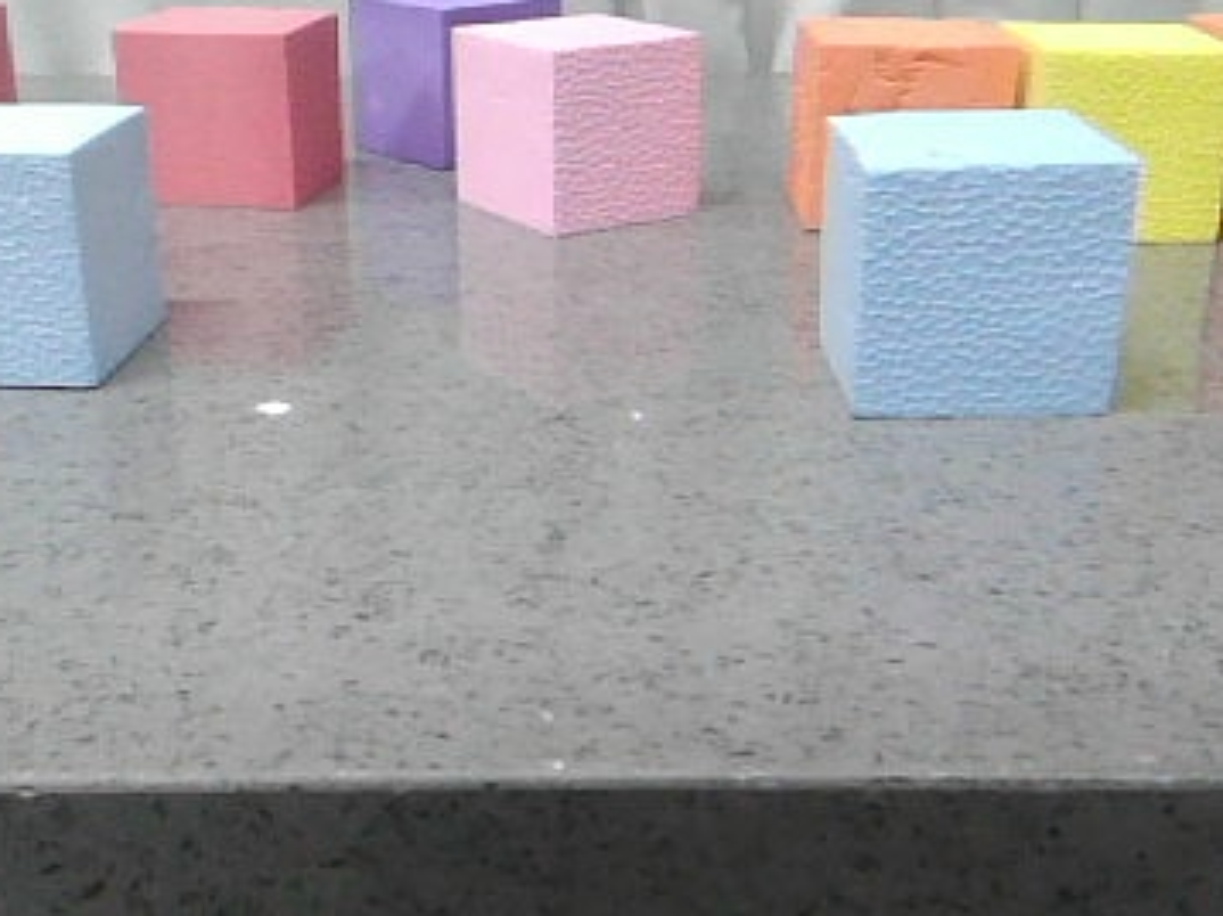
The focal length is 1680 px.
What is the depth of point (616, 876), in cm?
26.1
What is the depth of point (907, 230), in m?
0.37
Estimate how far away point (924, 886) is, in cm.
26.2
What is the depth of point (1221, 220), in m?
0.53
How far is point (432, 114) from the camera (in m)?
0.64
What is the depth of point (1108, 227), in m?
0.37
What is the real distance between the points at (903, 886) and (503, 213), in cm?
35.5
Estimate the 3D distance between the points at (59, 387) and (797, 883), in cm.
23.6
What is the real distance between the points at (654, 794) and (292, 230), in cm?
37.4
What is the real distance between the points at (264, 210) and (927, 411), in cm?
28.1
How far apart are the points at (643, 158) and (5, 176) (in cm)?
22.8
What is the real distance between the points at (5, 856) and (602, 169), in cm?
34.8
